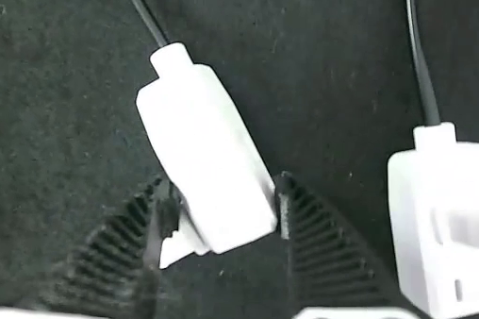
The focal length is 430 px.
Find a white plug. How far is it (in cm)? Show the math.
Location: (206, 150)
Endpoints: (192, 63), (221, 252)
Apparent size = sqrt((221 - 192)^2 + (252 - 63)^2) = 191 px
Physical size ≈ 5.3 cm
Distance = focal length * physical size / apparent size = 430 * 5.3 / 191 = 11.9 cm
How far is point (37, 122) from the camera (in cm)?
12.9
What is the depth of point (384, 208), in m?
0.142
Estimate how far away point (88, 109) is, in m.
0.130
